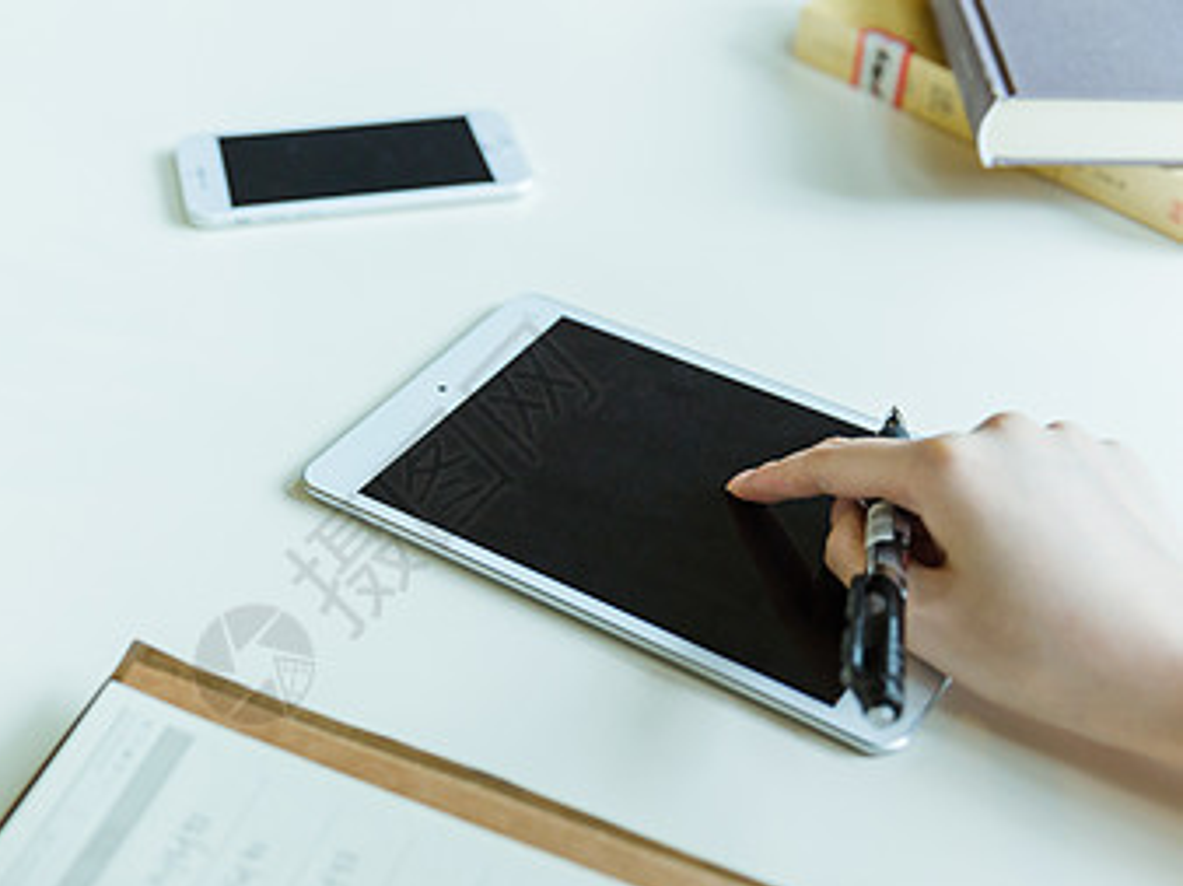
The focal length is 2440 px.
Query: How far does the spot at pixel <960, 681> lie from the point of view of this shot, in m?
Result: 0.676
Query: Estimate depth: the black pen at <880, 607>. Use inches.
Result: 25.9
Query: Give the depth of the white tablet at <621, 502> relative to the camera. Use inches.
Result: 28.8
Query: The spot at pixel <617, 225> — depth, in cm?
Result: 87.3
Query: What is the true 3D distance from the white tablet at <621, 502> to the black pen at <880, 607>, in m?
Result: 0.101
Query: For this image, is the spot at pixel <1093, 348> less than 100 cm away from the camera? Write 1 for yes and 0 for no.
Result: 1
